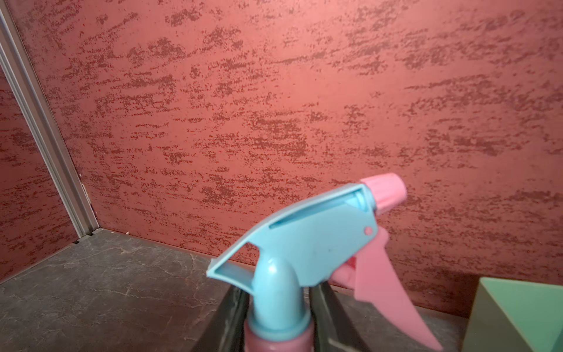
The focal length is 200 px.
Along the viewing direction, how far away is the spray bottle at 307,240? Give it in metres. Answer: 0.075
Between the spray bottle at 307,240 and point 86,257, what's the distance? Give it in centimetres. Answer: 50.5
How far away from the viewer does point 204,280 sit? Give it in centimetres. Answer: 30.5
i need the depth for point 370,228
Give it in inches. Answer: 3.1
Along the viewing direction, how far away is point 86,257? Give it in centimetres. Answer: 38.0
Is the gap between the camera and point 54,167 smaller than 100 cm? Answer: Yep
